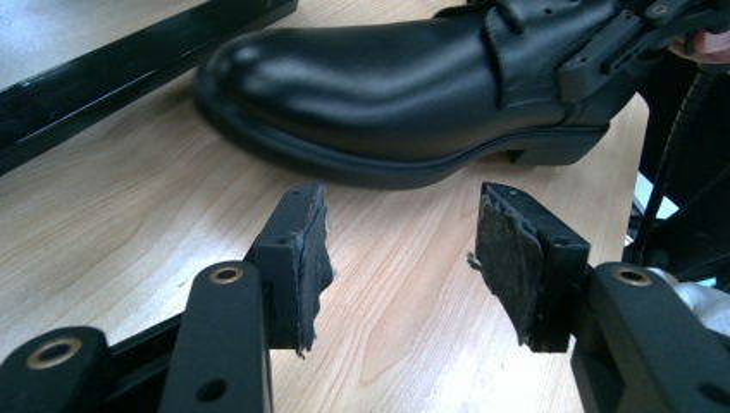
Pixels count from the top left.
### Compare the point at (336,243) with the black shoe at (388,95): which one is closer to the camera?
The black shoe at (388,95).

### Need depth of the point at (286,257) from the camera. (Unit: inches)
2.9 in.

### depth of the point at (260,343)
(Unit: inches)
2.2 in.

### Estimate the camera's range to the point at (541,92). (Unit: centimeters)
18.9 cm.

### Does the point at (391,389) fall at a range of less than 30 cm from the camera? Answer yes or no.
Yes.

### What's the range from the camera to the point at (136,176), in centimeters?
18.4 cm.

